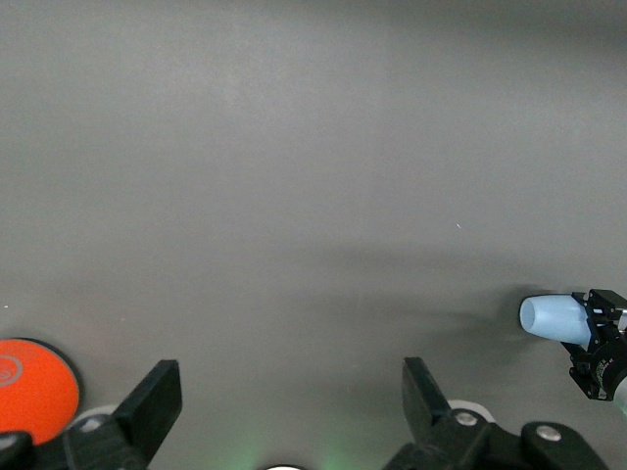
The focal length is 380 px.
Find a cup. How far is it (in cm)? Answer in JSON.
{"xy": [554, 318], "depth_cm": 54.9}
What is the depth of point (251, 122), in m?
0.54
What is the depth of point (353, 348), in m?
0.62
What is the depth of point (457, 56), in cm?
52.3
